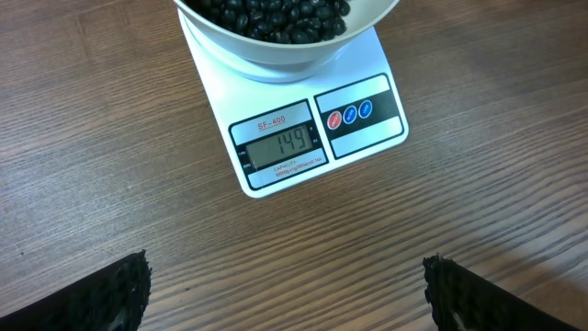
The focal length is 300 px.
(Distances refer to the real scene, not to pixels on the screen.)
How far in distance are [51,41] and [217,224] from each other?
7.86 inches

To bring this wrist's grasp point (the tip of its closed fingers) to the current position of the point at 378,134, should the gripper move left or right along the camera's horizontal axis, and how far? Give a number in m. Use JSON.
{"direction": "right", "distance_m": 0.072}

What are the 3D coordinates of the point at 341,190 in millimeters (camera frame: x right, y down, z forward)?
(41, 22, 264)

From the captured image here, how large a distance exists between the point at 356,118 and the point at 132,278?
0.671 ft

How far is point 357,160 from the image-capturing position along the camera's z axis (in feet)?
0.878

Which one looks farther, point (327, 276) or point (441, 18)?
point (441, 18)

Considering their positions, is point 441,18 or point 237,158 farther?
point 441,18

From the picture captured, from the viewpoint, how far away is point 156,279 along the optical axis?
23.7 centimetres

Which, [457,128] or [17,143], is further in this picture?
[457,128]

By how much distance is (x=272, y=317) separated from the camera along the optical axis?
24.8cm

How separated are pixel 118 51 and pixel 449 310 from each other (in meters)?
0.285

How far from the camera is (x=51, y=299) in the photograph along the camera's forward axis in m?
0.063

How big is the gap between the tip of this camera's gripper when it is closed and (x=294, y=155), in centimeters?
15.2

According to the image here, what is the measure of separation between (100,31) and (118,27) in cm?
1.4

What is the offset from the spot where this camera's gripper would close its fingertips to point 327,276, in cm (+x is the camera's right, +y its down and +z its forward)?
(2.9, 6.1, 16.2)

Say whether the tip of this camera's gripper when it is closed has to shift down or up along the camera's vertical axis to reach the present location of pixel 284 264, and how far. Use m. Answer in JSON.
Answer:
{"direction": "down", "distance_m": 0.049}

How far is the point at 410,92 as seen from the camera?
27.9cm

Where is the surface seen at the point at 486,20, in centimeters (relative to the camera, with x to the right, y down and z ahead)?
(19.3, -14.6, 29.7)

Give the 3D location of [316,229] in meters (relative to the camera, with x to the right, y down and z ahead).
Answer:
(0.019, 0.055, 0.258)

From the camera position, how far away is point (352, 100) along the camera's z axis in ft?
0.814

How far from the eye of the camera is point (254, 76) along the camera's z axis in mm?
229

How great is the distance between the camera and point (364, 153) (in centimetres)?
25.2

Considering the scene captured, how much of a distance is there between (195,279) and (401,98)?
0.791 ft

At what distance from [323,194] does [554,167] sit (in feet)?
0.783

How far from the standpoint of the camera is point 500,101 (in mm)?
292
